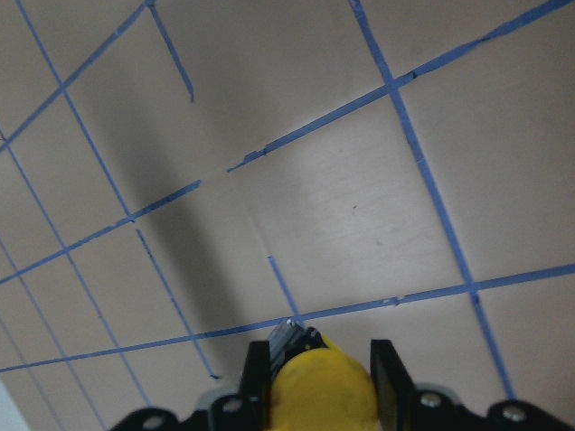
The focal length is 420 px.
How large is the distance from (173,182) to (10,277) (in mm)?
640

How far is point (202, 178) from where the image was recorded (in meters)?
0.604

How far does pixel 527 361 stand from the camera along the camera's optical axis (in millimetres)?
474

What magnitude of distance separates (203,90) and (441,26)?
296 mm

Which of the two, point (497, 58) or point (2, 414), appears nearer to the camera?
point (497, 58)

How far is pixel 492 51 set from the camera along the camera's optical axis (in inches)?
15.05

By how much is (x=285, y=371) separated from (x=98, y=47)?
0.608 metres

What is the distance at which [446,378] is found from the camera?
1.746 ft

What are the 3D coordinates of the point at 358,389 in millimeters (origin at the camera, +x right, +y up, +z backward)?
(24, -58, -140)

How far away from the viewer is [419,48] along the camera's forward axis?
410mm

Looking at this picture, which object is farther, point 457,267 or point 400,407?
point 457,267

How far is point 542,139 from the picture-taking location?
1.278 feet

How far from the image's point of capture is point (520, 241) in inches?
16.98

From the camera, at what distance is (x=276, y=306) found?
624 mm

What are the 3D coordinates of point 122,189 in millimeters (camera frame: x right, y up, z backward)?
(-273, 43, -694)

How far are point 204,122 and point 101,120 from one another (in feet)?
0.667

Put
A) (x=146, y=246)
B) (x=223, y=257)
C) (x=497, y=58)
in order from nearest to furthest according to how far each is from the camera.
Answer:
1. (x=497, y=58)
2. (x=223, y=257)
3. (x=146, y=246)

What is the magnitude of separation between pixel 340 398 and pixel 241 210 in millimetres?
466

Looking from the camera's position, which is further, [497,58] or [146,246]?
[146,246]

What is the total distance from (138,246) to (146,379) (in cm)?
32.7

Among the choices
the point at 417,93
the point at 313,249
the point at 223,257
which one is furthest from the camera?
the point at 223,257

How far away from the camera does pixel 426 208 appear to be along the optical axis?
464mm

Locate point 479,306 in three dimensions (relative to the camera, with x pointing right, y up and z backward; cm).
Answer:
(21.9, -10.4, -47.7)
